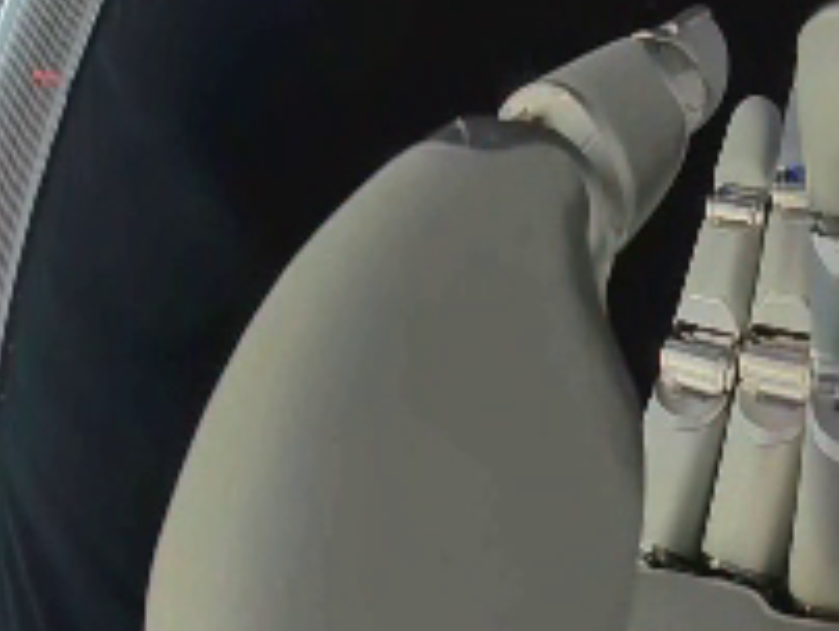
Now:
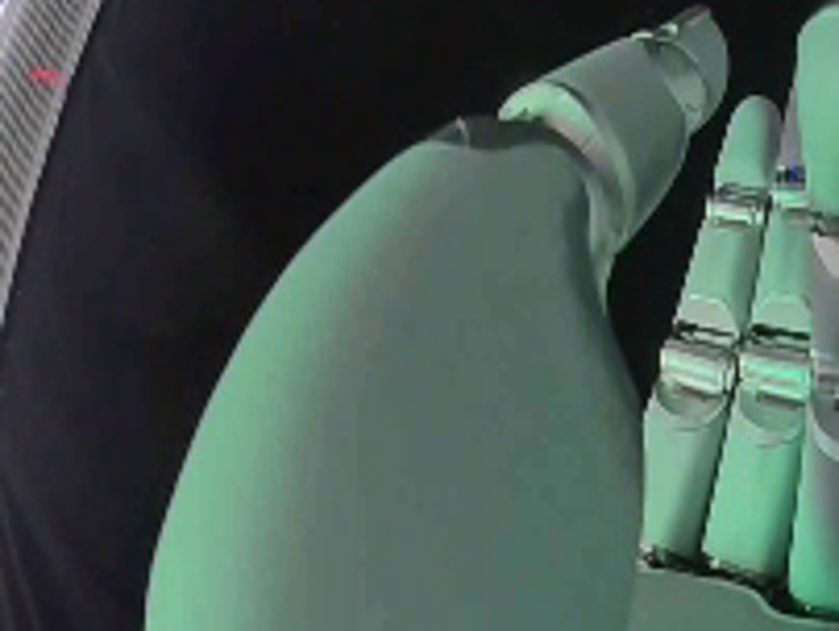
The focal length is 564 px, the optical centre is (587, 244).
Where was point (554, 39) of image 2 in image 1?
[555, 38]
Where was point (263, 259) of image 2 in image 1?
[265, 258]
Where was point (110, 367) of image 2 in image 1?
[112, 368]
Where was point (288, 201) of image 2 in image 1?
[289, 200]
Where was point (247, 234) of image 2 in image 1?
[248, 233]
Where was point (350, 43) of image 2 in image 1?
[351, 41]
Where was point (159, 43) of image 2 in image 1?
[160, 44]
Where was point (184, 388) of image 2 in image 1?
[186, 388]
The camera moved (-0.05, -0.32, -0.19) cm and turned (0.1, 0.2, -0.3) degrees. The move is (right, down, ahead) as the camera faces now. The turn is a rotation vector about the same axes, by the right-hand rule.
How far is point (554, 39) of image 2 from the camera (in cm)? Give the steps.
In image 1: (555, 38)
Lens distortion: too large to triangulate
Depth by eye ≈ 75.8 cm
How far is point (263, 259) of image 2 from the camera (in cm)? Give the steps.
In image 1: (265, 258)
Lens distortion: too large to triangulate
Depth by eye ≈ 77.9 cm
